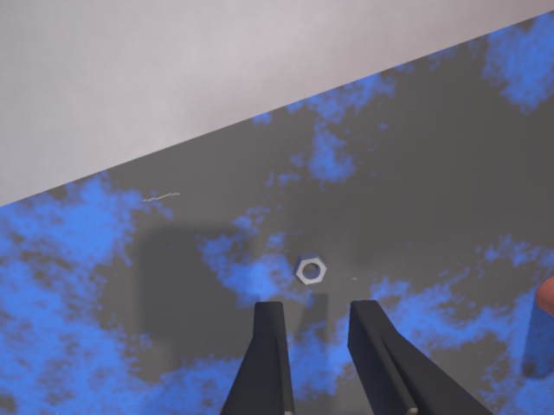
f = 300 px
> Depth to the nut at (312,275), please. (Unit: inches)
5.8in
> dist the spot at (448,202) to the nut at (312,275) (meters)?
0.074m
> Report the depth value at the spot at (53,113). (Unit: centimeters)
86.4cm
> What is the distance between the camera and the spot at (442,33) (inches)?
34.5in
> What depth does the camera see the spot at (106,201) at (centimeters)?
13.3cm
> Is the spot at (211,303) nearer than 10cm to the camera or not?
No
